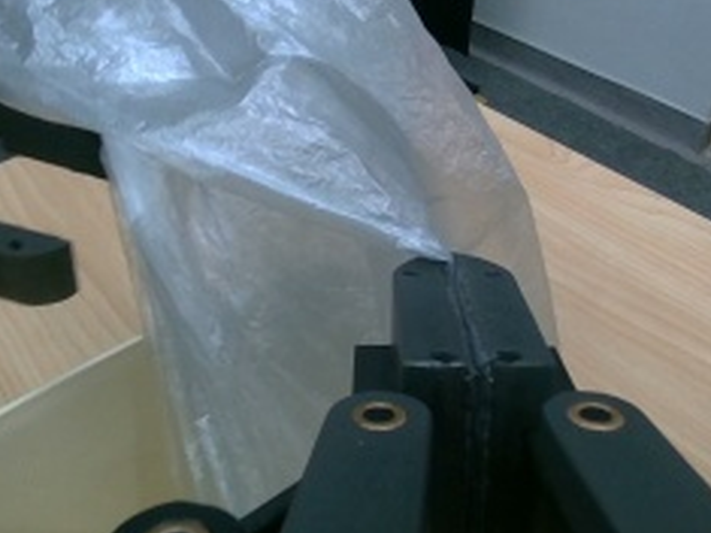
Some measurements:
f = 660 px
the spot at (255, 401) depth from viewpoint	0.13 m
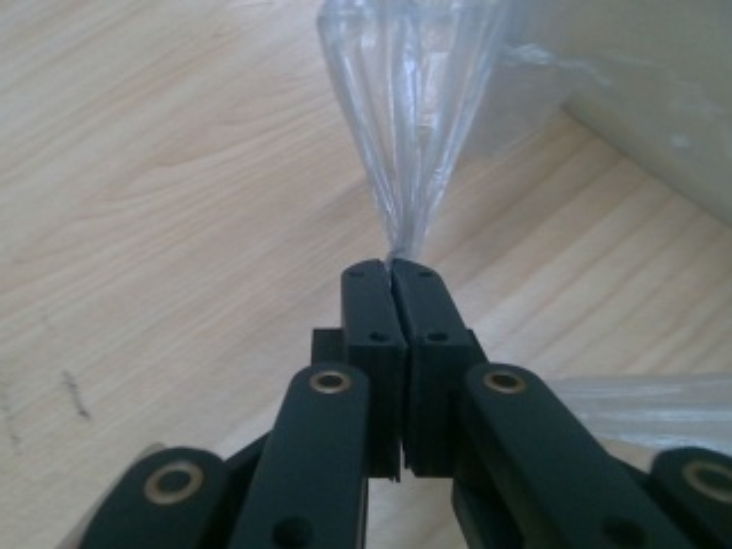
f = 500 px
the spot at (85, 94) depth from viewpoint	0.21 m
